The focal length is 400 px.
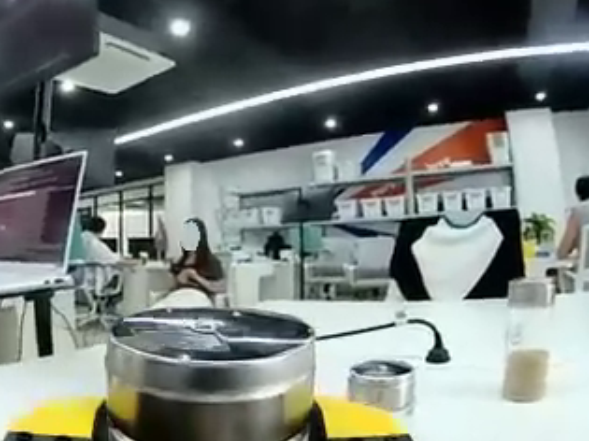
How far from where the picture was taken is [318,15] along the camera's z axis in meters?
3.175

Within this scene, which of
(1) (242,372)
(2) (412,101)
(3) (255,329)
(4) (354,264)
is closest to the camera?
(1) (242,372)

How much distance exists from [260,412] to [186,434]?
1.7 cm

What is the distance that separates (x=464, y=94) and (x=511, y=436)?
5385mm

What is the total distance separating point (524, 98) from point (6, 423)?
575.5cm

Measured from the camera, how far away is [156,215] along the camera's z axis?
18.256 feet

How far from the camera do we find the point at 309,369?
0.308 feet

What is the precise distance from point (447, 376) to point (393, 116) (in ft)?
17.715

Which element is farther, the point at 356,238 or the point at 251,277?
the point at 356,238

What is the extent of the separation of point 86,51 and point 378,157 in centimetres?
519.4

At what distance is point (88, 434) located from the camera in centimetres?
7.0

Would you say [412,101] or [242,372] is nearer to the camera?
[242,372]

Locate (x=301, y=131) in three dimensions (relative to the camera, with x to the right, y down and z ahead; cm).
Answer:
(13.3, -128.7, 567.7)

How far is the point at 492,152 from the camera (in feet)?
14.867

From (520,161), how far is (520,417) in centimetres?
499.5

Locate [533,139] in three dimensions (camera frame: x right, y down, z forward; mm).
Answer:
(3167, -1019, 4377)

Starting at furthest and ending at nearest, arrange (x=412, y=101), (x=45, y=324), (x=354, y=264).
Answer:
(x=412, y=101)
(x=354, y=264)
(x=45, y=324)

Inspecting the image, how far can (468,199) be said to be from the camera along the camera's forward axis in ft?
15.110

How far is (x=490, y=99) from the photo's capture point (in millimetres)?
4771

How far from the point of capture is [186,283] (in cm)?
273.0

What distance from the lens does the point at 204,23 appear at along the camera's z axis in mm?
3087

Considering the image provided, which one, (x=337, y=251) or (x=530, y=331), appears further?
(x=337, y=251)

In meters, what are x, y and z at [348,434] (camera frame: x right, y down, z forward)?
(0.015, 0.051, 0.085)
